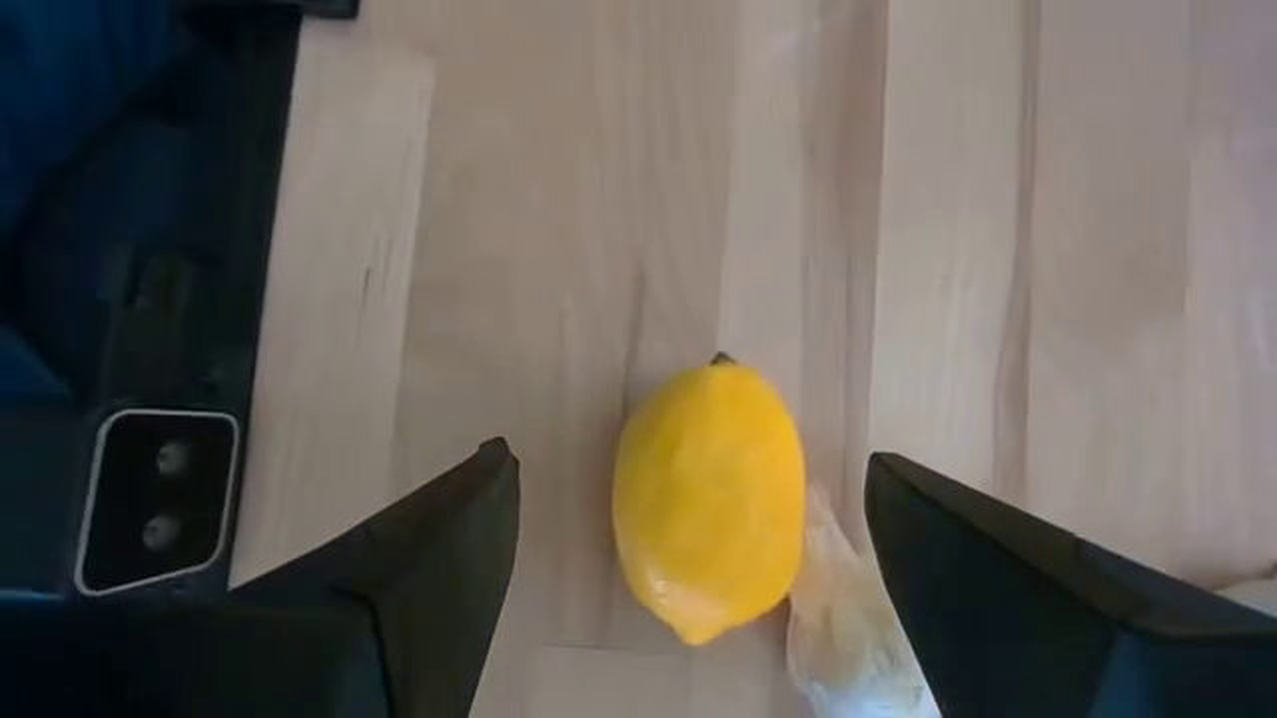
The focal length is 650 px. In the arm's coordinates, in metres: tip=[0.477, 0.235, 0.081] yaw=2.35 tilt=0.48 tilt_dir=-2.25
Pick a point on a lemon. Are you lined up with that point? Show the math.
Lemon: at (711, 495)
Going straight down, the gripper lands at: (701, 466)
Error right in the picture ≈ 0.002 m
Error up in the picture ≈ -0.006 m
Picture right, in the arm's axes = (cos(yaw), sin(yaw)) = (cos(2.35), sin(2.35)) = (-0.703, 0.711)
Picture up, in the arm's axes = (-sin(yaw), cos(yaw)) = (-0.711, -0.703)
Move = error right * picture right + error up * picture up = 0.002 * (-0.703, 0.711) + (-0.006) * (-0.711, -0.703) = (0.003, 0.006) m
Goal = tip + move = (0.477, 0.235) + (0.003, 0.006) = (0.480, 0.241) m
Length of the move = sqrt(0.003^2 + 0.006^2) = 0.007 m
Lined up (within 0.02 m)? 0.007 < 0.02, so yes
